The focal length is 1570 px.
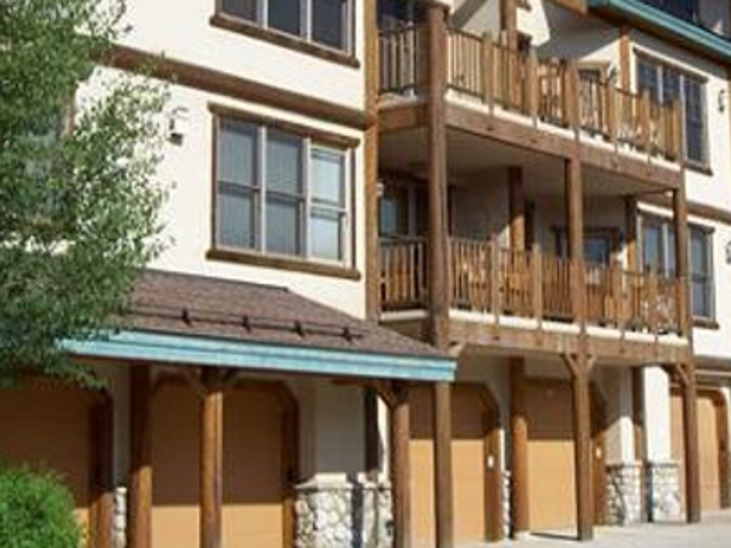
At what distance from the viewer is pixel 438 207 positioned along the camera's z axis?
22086mm

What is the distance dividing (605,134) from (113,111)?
1416 cm

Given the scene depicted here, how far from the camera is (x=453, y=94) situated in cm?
2326

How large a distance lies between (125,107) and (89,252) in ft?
4.68

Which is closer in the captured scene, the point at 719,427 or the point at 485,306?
the point at 485,306

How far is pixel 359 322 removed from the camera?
21049 mm

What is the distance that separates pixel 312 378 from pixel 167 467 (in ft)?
8.74

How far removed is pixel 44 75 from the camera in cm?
1302

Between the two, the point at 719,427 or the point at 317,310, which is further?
the point at 719,427

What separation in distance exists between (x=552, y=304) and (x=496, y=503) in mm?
3347

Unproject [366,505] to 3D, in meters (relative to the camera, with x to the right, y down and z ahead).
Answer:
(0.02, 3.21, 21.79)

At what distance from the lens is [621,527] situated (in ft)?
91.5

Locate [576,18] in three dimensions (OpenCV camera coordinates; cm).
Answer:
(403, -488, 2977)

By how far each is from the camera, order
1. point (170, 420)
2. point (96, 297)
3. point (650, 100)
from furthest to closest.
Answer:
point (650, 100)
point (170, 420)
point (96, 297)

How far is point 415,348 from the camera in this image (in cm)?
2093

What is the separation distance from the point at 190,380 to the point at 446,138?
6966mm

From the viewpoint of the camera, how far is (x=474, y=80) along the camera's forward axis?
77.6ft

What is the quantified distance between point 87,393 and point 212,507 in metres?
2.04

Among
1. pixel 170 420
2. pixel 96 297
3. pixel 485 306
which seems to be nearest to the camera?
pixel 96 297

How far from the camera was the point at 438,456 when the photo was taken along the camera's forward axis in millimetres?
21734

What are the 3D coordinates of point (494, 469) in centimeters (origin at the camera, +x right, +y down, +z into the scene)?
(210, 318, 2544)

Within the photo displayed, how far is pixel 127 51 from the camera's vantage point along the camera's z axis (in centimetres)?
1924

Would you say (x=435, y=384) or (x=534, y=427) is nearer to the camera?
(x=435, y=384)
